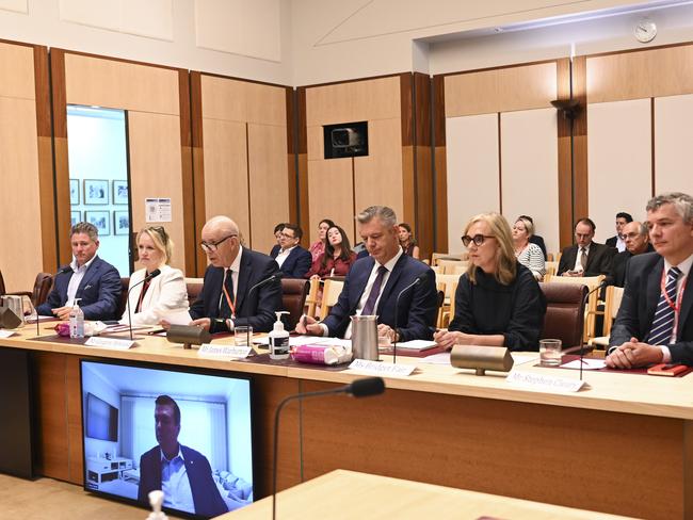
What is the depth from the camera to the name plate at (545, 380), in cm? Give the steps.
Edges: (506, 378), (582, 388)
True size across the view ≈ 25.6 cm
Apparent size = √((582 - 506)² + (388 - 378)²) = 77 px
Focal length ≈ 860 px
Distance = focal length · true size / apparent size = 860 · 25.6 / 77 = 285.9 cm
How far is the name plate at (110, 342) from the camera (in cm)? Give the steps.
Edges: (85, 341), (135, 345)
True size across the view ≈ 23.9 cm
Apparent size = √((135 - 85)² + (345 - 341)²) = 50 px
Distance = focal length · true size / apparent size = 860 · 23.9 / 50 = 411.1 cm
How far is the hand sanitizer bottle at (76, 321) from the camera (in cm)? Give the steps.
Edges: (76, 298), (76, 338)
True size across the view ≈ 21.1 cm
Apparent size = 338 - 298 = 40 px
Distance = focal length · true size / apparent size = 860 · 21.1 / 40 = 453.6 cm
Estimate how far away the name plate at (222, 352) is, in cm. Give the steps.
Edges: (198, 350), (253, 353)
True size across the view ≈ 24.1 cm
Apparent size = √((253 - 198)² + (353 - 350)²) = 55 px
Distance = focal length · true size / apparent size = 860 · 24.1 / 55 = 376.8 cm
